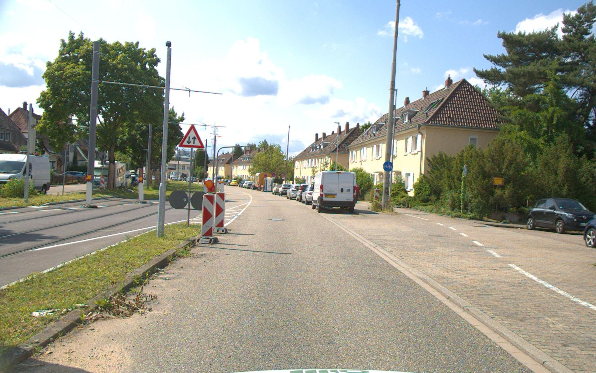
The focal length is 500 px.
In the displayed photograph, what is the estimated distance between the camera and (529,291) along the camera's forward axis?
7577 mm

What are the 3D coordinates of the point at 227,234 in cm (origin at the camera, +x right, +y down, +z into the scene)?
(-226, 145, 1499)

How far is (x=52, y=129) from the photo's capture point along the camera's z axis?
39.7 metres

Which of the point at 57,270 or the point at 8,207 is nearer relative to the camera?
the point at 57,270

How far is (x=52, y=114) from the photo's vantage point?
39737 millimetres

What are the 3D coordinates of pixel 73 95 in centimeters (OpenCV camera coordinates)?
(-1777, -646, 3882)

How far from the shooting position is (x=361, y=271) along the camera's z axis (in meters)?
8.97

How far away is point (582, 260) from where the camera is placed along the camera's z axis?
1104 centimetres

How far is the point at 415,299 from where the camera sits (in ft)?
22.5

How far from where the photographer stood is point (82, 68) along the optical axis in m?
39.1

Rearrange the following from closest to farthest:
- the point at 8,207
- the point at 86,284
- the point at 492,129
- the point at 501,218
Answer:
the point at 86,284
the point at 8,207
the point at 501,218
the point at 492,129

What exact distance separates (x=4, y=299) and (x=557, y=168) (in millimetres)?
29056

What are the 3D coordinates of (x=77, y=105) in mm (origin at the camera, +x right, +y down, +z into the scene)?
(-17870, -5899, 39761)

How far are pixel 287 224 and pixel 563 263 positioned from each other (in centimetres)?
1048

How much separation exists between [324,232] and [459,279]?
8.41 m

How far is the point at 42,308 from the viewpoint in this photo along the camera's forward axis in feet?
18.5

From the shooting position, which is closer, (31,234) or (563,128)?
(31,234)

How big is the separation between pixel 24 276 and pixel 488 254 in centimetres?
968

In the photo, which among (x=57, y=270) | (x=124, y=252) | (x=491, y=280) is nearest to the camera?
(x=57, y=270)

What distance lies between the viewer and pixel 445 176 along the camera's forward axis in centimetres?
3358

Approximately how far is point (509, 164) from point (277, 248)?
19763mm

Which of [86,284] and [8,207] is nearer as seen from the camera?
[86,284]

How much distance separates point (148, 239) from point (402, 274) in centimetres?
641
